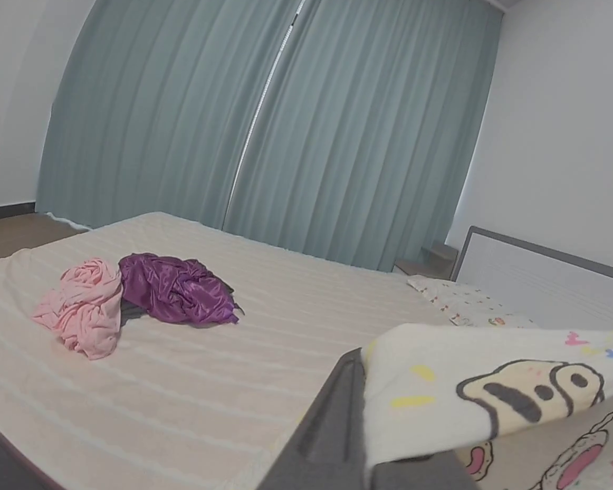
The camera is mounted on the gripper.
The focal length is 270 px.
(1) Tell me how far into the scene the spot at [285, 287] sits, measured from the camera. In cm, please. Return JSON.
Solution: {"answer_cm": 108.6}
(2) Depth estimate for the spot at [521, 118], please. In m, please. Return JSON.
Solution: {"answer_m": 1.296}
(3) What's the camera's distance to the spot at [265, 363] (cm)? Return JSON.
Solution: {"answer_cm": 61.6}
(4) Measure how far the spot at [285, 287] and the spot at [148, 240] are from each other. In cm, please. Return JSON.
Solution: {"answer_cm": 61.0}
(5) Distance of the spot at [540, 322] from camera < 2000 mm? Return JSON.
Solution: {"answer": true}
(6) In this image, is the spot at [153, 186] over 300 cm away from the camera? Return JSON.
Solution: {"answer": false}
